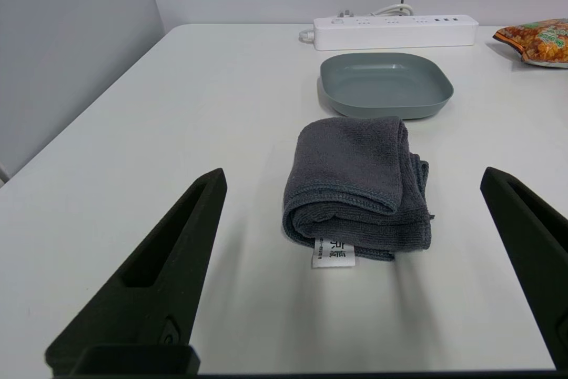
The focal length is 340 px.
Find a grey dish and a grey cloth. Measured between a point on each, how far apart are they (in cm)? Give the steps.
Grey dish: pixel (380, 85), depth ≈ 38.6 cm
Grey cloth: pixel (354, 196), depth ≈ 19.2 cm
Offset in the image plane ≈ 13.2 cm
Depth offset = 38.6 - 19.2 = 19.4 cm
Total distance = sqrt(offset in the image plane^2 + depth offset^2) = sqrt(13.2^2 + 19.4^2) = 23.5 cm
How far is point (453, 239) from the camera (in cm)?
22.5
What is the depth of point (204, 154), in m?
0.296
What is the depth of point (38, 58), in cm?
31.0
